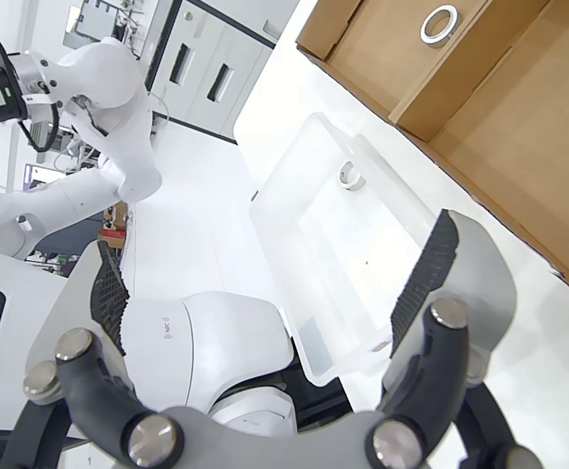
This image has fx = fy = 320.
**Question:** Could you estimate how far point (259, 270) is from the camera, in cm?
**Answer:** 218.6 cm

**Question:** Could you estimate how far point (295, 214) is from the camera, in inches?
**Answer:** 22.1 in

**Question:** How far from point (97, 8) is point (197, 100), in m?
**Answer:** 4.969 m

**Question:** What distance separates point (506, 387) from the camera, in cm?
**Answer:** 29.1 cm

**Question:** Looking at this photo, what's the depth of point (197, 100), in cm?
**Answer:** 100.2 cm

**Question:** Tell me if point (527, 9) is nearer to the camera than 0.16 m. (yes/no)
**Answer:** no

